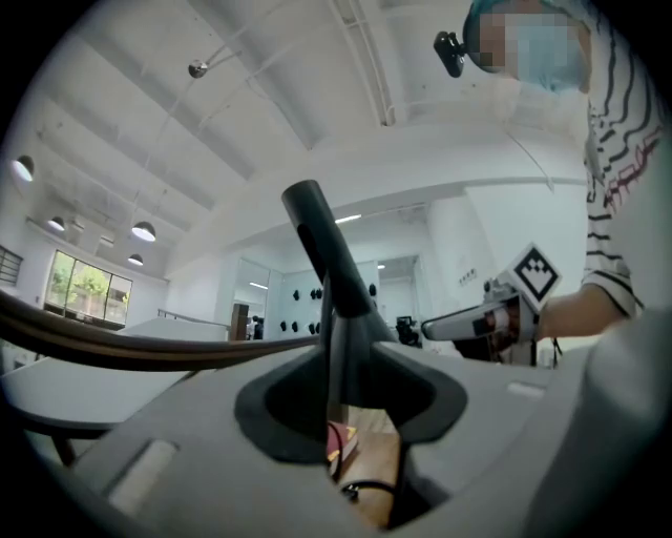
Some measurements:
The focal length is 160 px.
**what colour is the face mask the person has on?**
The face mask is light blue.

**Report the depth value at the point at x=462, y=253. Give it in feet.**
5 ft

**Compared to the point at x=338, y=315, how much farther from the lens is the point at x=459, y=164 (feet)?**
3 ft

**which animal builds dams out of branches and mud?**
Beavers build dams out of branches and mud.

**Depth reading at the point at x=284, y=143 (feet)?**
7 ft

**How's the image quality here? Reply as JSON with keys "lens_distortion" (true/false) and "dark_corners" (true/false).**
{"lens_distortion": true, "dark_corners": true}

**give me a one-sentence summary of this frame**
A fisheye view of a white room with hanging lamps and a window, with a dark post-like object up close and a masked person in a striped top holding a device with a square black-and-white marker on the right.

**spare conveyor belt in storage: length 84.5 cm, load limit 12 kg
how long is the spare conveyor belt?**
84.5 cm

